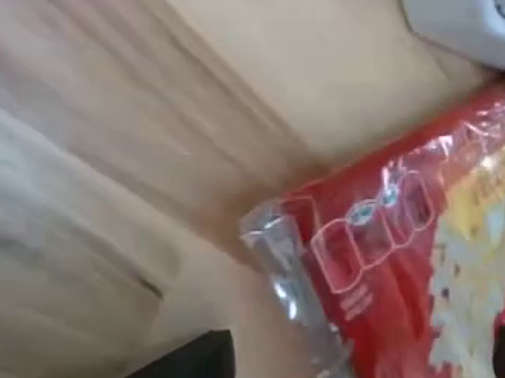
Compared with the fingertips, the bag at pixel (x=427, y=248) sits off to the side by 19mm right.
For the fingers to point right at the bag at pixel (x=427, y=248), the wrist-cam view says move up.
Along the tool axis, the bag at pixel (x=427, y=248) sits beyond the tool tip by 27mm.
